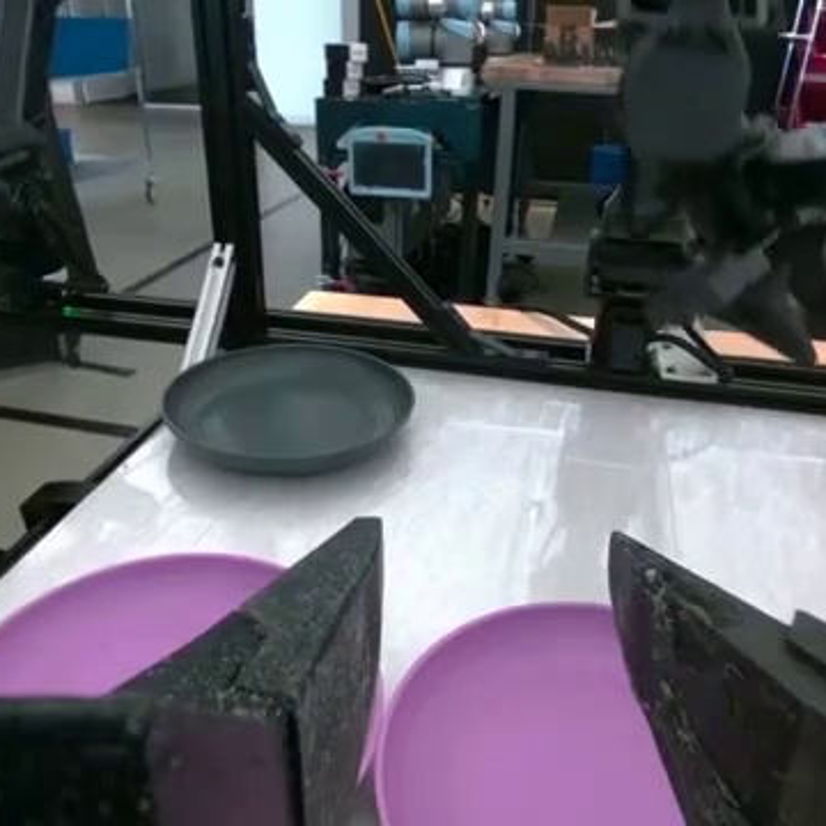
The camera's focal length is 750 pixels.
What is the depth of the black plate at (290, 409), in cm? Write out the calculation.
True size ≈ 19.1 cm
Edge pixels: (164, 409), (411, 409)
Size in pixels = 411 − 164 = 247 px
Distance = focal length × true size / size in pixels = 750 × 19.1 / 247 = 58.0 cm
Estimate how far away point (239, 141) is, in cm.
63.3
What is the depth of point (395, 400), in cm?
59.4
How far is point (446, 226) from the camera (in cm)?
295.9
